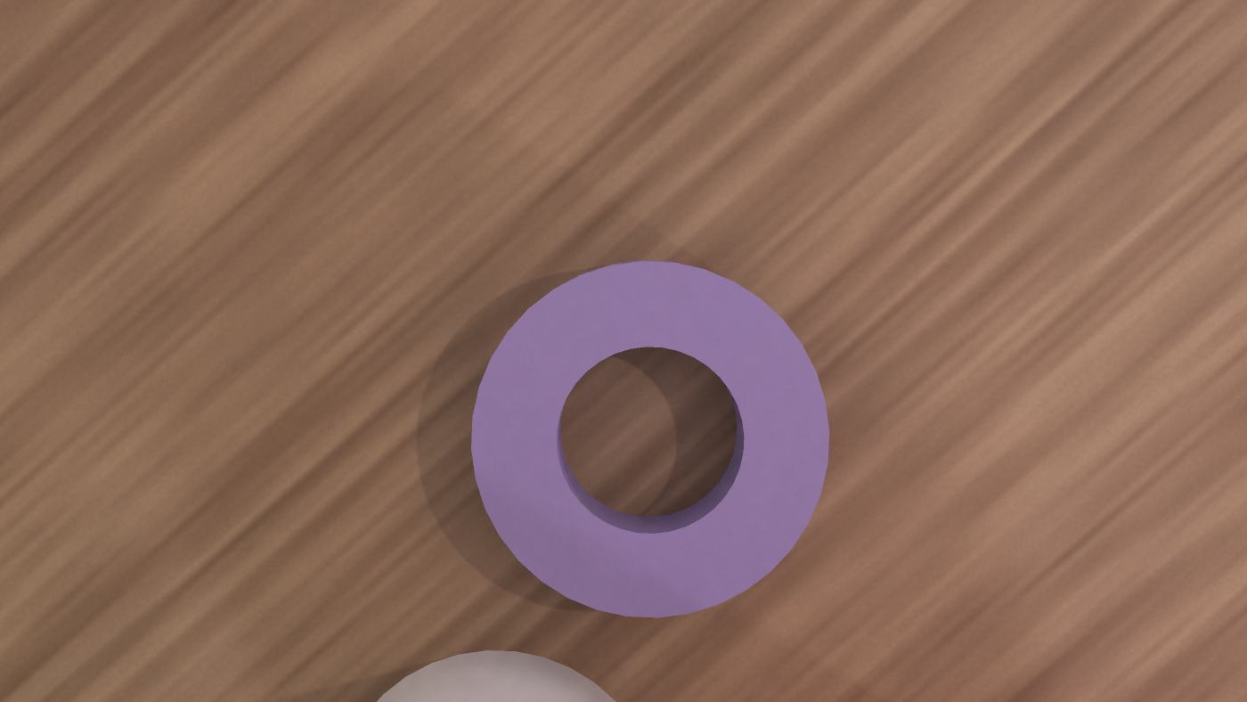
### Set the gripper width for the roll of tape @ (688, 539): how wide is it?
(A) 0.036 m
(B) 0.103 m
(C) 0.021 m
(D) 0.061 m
D

